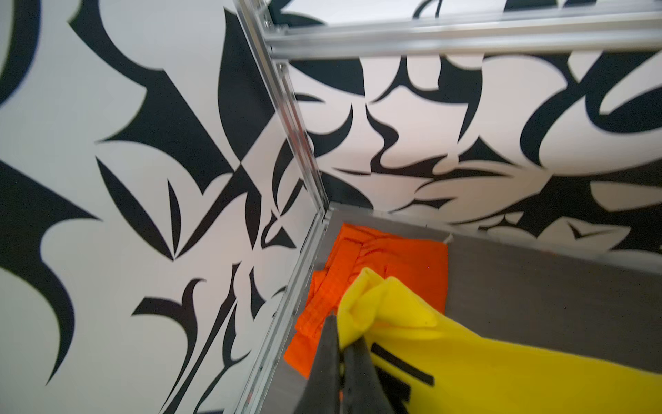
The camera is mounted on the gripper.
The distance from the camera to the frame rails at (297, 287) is 58.1 cm.
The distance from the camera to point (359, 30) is 31.6 cm.
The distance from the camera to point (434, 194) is 53.8 cm.
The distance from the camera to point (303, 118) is 48.7 cm.
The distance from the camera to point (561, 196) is 43.6 cm.
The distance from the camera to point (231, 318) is 42.8 cm.
